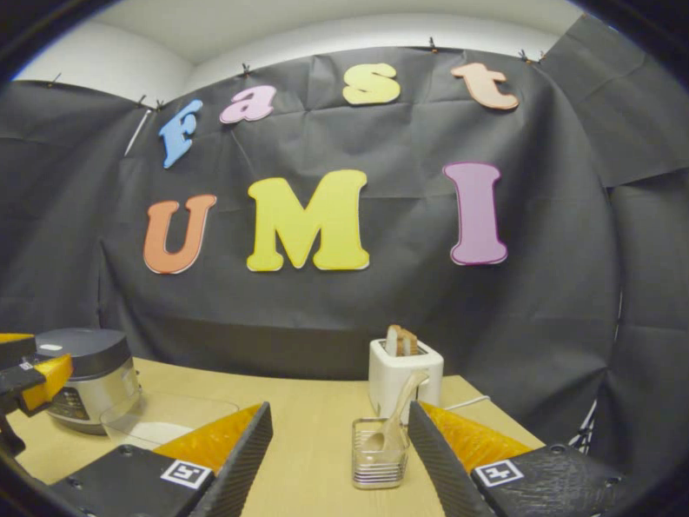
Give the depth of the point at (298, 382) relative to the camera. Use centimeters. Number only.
72.8

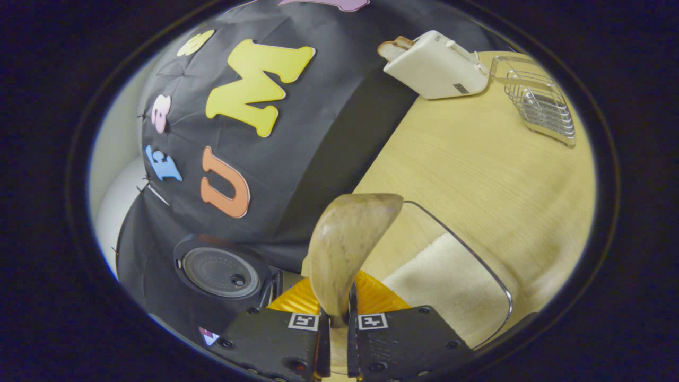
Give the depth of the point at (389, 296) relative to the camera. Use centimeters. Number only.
9.4

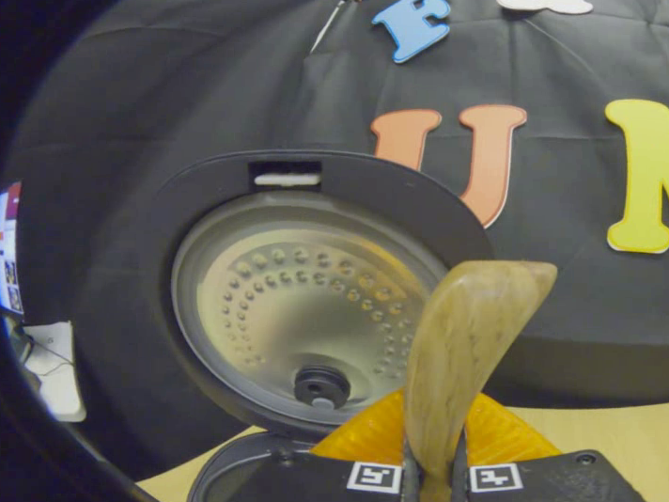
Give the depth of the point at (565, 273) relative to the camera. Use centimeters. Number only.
40.3

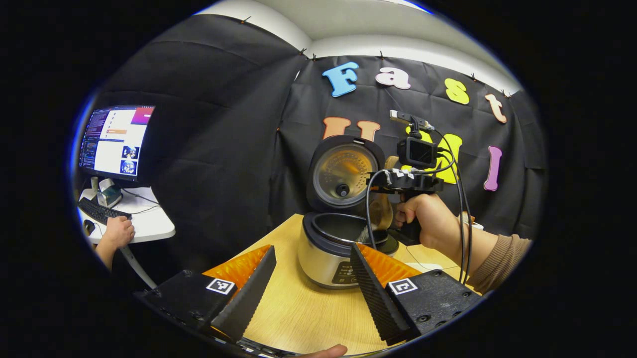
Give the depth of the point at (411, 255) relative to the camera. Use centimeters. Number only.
44.3

